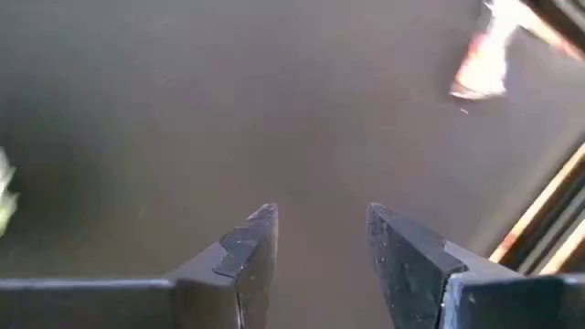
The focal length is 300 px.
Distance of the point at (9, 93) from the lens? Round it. 23 centimeters.
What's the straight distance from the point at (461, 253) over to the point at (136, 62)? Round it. 25 centimeters.
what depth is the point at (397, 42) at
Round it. 24 centimeters.
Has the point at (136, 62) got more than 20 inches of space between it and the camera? No.
